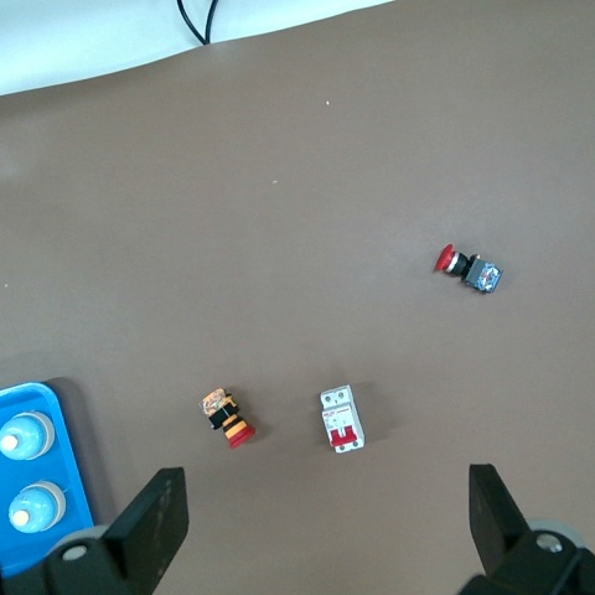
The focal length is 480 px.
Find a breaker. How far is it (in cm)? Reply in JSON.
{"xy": [342, 420], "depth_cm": 58.2}
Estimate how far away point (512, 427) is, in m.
0.635
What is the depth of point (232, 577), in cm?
65.3
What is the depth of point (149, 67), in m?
0.656
